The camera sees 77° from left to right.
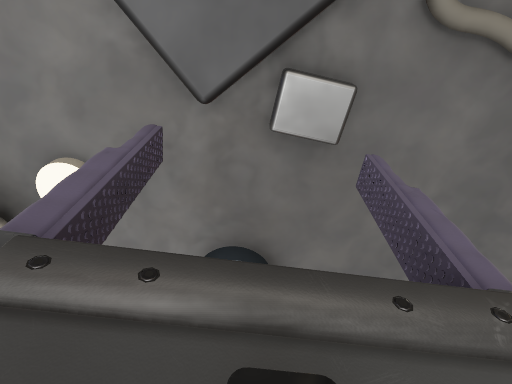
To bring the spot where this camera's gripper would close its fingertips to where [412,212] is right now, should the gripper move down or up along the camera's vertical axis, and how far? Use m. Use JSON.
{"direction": "down", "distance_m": 0.031}

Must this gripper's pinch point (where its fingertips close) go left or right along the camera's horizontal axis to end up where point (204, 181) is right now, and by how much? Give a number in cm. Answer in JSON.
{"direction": "left", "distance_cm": 5.3}

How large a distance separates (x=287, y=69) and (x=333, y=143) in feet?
0.231

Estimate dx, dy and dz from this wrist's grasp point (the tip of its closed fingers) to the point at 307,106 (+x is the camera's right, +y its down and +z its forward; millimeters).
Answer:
(36, -45, 44)

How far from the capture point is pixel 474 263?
111mm

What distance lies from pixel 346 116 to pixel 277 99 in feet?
0.186

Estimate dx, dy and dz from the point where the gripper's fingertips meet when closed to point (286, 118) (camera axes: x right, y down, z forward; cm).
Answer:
(2.0, -3.6, 4.9)

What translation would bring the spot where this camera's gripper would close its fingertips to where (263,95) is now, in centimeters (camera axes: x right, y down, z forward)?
(0.2, -5.7, 5.6)

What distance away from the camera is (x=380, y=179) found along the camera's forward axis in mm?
177

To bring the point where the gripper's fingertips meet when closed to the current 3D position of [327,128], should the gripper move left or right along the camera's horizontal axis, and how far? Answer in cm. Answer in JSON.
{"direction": "right", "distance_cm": 5.3}

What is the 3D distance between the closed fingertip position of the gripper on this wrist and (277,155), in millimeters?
83

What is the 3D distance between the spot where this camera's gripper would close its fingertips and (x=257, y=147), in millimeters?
79

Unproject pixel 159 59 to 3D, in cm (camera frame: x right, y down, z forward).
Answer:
(-7.6, -10.4, 25.2)

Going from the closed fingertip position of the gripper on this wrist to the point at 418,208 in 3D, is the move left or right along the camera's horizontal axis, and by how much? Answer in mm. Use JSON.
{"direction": "right", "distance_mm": 68}

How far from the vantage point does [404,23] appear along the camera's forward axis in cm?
23.8

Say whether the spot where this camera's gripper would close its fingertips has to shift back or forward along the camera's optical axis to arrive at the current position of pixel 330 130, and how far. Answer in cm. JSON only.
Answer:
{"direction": "forward", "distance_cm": 5.3}

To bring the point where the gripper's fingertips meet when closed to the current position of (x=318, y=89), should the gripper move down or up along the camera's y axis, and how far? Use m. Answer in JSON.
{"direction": "up", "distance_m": 0.056}

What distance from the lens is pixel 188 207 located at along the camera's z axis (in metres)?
0.314

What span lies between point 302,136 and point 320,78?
47 millimetres

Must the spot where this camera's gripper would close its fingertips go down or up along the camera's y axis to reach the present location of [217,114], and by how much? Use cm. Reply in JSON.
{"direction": "up", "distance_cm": 4.3}
